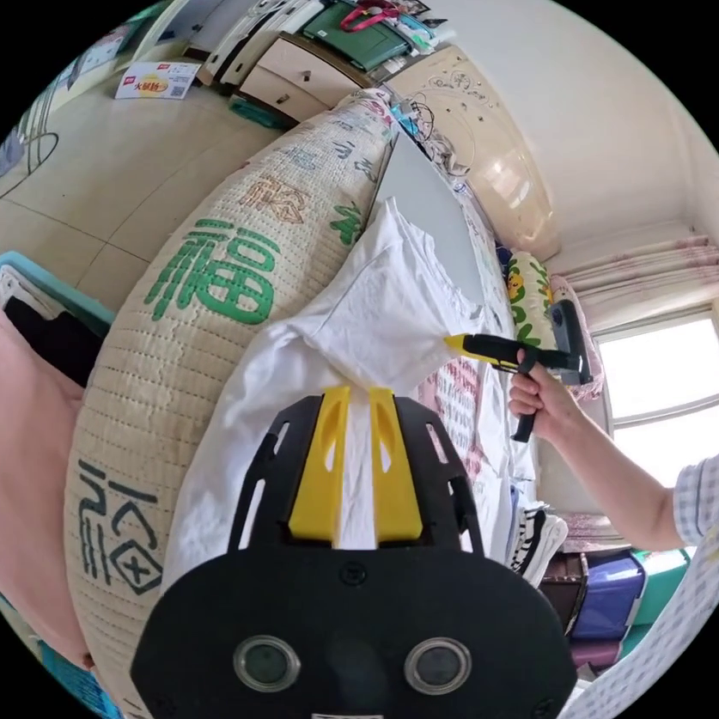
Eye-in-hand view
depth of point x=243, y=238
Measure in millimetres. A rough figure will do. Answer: 203 millimeters
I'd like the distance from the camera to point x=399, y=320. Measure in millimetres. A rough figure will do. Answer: 308 millimeters
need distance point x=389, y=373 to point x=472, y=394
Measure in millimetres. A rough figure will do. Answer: 259 millimeters
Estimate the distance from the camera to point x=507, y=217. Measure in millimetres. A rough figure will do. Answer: 1788 millimeters
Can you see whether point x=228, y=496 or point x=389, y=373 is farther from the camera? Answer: point x=389, y=373
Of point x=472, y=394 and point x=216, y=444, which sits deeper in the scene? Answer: point x=472, y=394
